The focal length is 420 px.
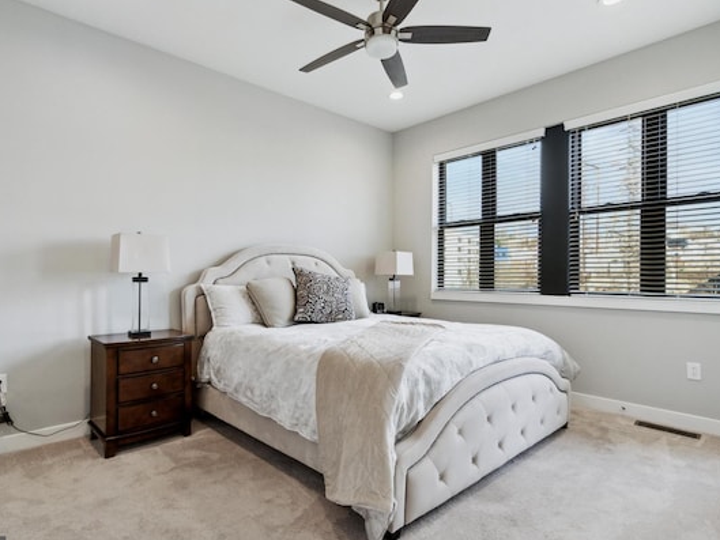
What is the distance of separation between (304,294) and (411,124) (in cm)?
256

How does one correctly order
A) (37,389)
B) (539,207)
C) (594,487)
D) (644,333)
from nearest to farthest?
(594,487), (37,389), (644,333), (539,207)

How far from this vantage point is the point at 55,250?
268 cm

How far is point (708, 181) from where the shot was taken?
117 inches

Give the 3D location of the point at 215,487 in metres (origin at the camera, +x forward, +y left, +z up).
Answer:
(2.09, 0.73, -1.10)

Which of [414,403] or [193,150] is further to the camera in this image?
[193,150]

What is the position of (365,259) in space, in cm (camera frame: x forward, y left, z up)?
(474, -6, 12)

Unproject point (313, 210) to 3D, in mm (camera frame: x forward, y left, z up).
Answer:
(4236, 469, 601)

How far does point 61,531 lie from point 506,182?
406 centimetres

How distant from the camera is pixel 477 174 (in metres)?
4.37

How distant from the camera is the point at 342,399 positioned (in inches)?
71.3

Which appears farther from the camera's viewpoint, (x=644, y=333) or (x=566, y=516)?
(x=644, y=333)

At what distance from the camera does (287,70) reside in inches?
137

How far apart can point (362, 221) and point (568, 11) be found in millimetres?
2591

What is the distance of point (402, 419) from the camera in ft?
5.62

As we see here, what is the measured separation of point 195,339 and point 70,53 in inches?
83.3

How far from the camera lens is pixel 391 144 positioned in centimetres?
507

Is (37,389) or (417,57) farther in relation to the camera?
(417,57)

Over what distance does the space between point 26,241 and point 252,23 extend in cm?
203

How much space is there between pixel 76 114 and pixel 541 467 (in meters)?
3.63

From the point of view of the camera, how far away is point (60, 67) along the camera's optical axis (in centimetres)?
272

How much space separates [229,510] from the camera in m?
1.88

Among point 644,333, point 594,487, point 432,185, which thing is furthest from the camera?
point 432,185
